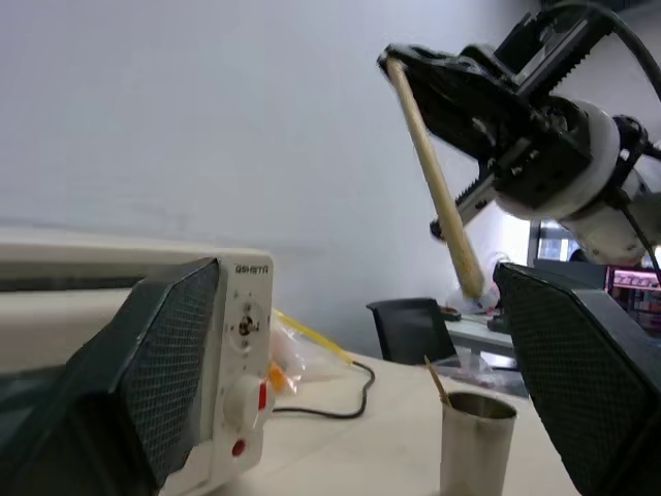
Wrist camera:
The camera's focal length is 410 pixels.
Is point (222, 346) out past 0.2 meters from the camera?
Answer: Yep.
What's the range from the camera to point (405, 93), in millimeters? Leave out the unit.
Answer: 156
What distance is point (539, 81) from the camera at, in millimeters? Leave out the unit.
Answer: 195
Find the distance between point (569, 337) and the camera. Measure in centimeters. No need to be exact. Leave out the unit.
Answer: 7
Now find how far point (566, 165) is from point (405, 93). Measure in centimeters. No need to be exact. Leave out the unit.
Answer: 10
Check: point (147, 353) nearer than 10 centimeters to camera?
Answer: Yep.
